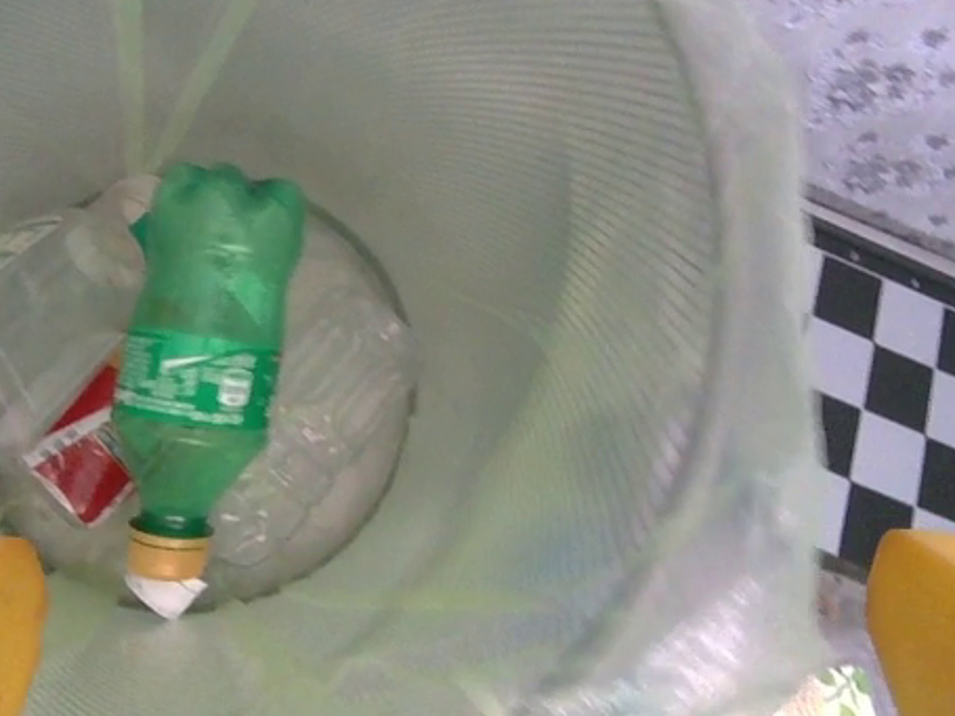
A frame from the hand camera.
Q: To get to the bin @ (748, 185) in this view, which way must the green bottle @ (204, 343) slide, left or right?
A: right
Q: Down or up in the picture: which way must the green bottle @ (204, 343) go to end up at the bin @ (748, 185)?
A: up
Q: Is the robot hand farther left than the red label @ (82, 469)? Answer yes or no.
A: No.
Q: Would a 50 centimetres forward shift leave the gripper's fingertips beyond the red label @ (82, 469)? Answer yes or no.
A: Yes.
